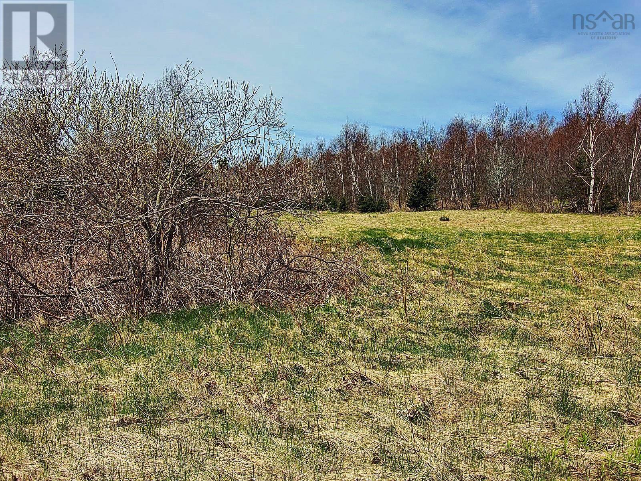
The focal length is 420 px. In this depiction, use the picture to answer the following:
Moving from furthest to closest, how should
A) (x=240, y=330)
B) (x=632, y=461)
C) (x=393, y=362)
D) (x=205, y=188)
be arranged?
(x=205, y=188) > (x=240, y=330) > (x=393, y=362) > (x=632, y=461)

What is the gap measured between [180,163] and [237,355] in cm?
278

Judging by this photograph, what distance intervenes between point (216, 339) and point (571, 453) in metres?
3.17

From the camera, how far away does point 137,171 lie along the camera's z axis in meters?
5.14

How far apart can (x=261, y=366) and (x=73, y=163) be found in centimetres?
352

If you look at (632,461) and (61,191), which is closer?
(632,461)

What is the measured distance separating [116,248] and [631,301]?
21.9ft

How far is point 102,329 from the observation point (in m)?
4.66

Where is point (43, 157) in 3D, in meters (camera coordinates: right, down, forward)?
(-3.39, -1.01, 5.12)

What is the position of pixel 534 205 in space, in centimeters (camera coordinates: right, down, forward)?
(1399, -230, 2735)

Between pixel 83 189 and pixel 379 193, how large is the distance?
33.4 meters

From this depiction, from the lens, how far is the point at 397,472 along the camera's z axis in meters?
2.29

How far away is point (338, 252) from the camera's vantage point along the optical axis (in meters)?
8.82

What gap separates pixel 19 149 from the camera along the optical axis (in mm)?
5400

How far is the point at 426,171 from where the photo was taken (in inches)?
1200

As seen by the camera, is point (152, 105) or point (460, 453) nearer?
point (460, 453)

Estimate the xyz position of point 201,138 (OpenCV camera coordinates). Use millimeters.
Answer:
(-1738, -1481, 6085)

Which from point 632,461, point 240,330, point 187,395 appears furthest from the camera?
point 240,330

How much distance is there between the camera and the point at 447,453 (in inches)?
95.5

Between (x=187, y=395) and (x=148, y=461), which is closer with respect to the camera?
(x=148, y=461)

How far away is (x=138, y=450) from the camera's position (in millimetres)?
2464

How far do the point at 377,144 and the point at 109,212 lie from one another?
37.5 m

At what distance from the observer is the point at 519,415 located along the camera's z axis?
2.83 m
